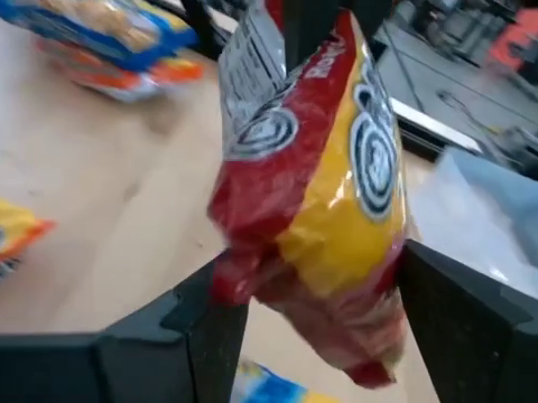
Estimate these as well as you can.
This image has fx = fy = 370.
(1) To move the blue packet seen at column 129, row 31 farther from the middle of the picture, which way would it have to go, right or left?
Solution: Left.
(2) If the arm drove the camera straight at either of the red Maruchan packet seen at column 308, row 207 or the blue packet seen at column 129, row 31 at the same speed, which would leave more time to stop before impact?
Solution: The blue packet.
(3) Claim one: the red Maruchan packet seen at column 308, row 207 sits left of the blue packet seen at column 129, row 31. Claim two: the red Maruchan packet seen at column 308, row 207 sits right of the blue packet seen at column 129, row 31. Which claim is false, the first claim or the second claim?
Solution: The first claim.
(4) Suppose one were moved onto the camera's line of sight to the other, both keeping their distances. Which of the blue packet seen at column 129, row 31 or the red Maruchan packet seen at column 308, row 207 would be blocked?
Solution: The blue packet.
